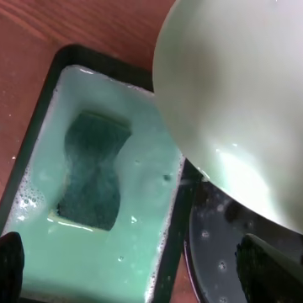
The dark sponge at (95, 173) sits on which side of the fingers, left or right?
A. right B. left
B.
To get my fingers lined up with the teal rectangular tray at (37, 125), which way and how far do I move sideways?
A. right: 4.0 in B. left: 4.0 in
B.
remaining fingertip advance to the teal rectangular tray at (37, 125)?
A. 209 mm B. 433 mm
A.
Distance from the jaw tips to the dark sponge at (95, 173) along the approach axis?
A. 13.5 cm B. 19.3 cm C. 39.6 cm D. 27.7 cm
B.
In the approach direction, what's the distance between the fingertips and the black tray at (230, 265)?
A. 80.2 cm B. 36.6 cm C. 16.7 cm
C.
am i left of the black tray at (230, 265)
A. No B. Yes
B.
